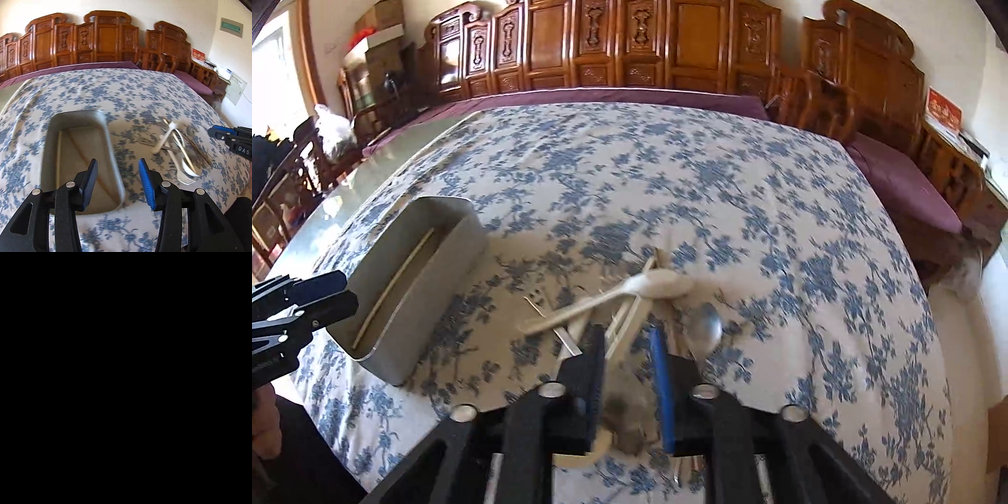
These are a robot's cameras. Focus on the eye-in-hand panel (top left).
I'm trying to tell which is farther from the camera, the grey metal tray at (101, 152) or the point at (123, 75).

point at (123, 75)

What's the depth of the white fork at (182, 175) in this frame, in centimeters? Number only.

22.7

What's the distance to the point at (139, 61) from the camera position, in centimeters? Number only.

112.4

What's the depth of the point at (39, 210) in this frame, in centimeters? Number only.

4.4

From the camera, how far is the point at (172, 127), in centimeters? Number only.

30.4

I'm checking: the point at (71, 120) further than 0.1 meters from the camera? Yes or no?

yes

